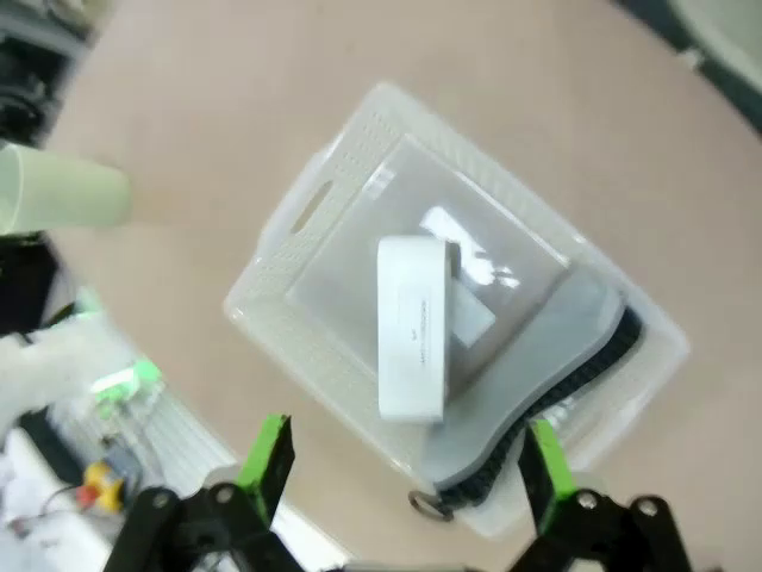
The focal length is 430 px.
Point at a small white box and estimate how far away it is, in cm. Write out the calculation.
Position in the image: (413, 262)
Edge pixels: (414, 236), (414, 421)
Apparent span = 421 − 236 = 185 px
Real span ≈ 13.5 cm
Distance = focal length × real span / apparent span = 430 × 13.5 / 185 = 31.4 cm
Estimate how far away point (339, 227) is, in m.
0.384
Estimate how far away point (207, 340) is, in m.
0.437
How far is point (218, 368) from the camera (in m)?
0.438
